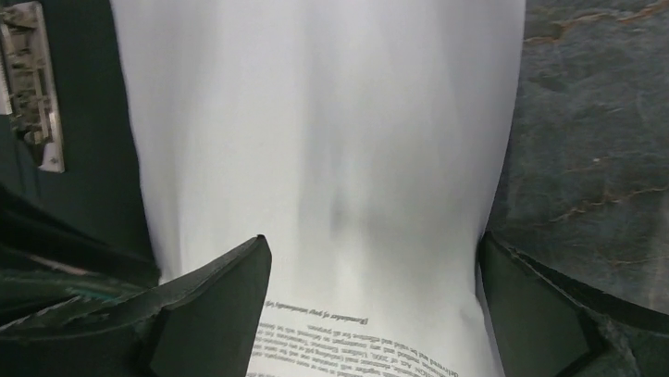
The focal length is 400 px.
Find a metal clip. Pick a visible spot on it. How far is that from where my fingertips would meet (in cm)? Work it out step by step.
Where the fingertips would meet: at (374, 244), depth ~ 15.0 cm
Metal clip: at (18, 56), depth ~ 24.3 cm
Forward = object depth - fingertip depth = 24.3 - 15.0 = 9.3 cm
Right of the fingertips ~ -21.9 cm
Down from the fingertips ~ -10.4 cm
Total distance = sqrt(forward**2 + right**2 + down**2) = sqrt(9.3**2 + (-21.9)**2 + (-10.4)**2) = 26.0 cm
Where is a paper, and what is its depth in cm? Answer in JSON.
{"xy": [321, 87], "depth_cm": 16.5}
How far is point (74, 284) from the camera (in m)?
0.181
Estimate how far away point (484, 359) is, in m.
0.159
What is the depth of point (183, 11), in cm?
18.7
